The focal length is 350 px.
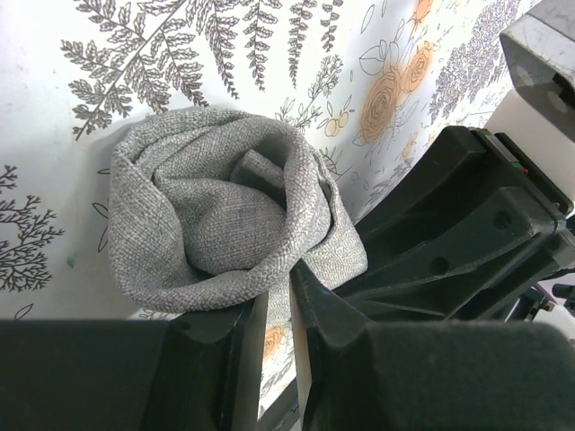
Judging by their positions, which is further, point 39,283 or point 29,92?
point 39,283

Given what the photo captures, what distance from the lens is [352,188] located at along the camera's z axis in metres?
0.226

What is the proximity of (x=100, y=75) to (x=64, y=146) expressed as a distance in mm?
20

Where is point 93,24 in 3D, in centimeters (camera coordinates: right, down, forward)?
(-4.2, -4.4, 7.9)

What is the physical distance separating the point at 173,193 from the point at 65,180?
2.8 centimetres

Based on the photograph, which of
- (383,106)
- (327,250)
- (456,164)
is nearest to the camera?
(327,250)

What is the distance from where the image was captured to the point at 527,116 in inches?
6.02

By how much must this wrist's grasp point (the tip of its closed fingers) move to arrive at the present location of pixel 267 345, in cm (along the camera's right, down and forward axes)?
(-0.8, 6.9, 9.3)

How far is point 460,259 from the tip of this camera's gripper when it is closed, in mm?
78

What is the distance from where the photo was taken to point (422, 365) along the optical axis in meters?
0.031

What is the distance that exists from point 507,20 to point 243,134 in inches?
12.65

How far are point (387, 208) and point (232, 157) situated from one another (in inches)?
4.04

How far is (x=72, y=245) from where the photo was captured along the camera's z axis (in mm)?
100

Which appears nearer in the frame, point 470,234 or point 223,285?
point 223,285

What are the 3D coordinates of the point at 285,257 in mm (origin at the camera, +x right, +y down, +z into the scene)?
(1, 10, 94)

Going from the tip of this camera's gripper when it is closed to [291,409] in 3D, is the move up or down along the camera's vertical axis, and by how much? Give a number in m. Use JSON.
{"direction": "down", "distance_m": 0.188}

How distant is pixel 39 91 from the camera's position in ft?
0.254

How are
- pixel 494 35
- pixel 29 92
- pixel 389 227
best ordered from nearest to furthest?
pixel 29 92 → pixel 389 227 → pixel 494 35

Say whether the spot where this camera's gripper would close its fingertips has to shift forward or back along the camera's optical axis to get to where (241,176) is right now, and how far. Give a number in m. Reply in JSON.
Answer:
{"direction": "back", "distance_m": 0.035}

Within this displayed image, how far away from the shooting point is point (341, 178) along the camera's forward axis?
8.17 inches

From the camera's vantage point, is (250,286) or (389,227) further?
(389,227)

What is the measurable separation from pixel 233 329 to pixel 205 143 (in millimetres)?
58

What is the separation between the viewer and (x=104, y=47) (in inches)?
3.26

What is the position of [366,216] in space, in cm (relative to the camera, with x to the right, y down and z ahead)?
(4.6, -0.1, 19.1)

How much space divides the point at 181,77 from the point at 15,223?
58 millimetres

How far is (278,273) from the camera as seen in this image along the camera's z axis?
0.093m

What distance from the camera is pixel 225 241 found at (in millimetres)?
103
